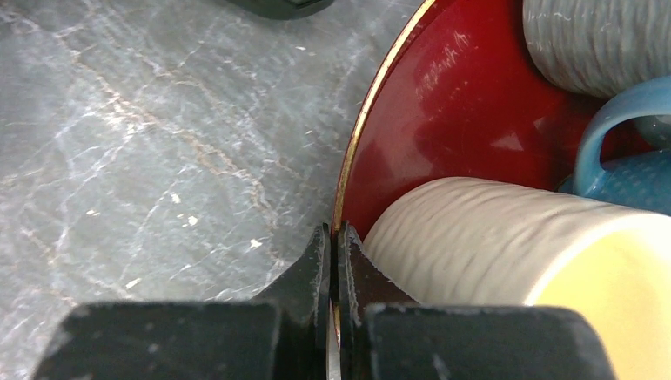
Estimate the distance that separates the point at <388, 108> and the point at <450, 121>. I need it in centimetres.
approx. 3.2 cm
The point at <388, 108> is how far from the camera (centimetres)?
approx. 15.1 cm
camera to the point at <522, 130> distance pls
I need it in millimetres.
approx. 176 mm
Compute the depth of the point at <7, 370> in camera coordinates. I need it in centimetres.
approx. 13.4 cm
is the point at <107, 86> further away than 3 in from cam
yes
